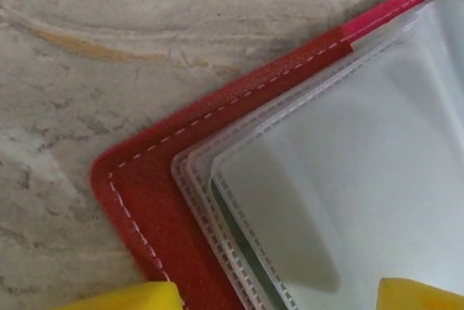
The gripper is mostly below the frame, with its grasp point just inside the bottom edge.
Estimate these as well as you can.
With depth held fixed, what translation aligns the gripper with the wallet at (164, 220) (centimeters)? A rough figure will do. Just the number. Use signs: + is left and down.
[+2, -2]
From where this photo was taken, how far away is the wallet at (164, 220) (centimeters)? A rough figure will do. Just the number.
9
